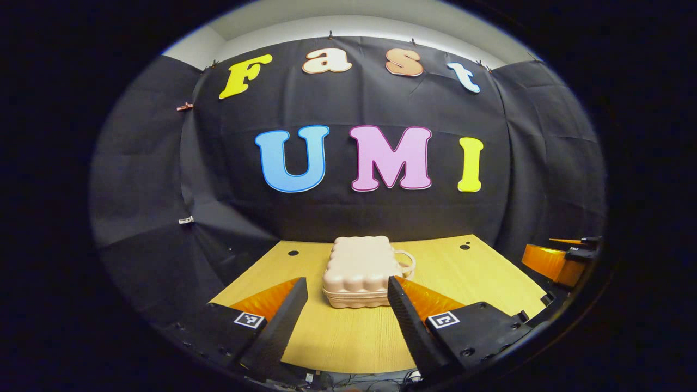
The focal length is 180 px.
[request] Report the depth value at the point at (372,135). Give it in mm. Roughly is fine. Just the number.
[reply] 680
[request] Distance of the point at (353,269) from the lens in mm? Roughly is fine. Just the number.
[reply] 434
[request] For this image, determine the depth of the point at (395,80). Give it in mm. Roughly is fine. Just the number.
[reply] 620
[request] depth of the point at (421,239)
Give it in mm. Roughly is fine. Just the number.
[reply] 885
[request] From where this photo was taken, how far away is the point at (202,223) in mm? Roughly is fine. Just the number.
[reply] 667
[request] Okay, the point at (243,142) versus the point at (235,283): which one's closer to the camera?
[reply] point at (235,283)
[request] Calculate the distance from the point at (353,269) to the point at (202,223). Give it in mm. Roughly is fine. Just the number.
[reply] 822
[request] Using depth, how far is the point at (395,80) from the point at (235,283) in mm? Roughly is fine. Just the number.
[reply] 1201
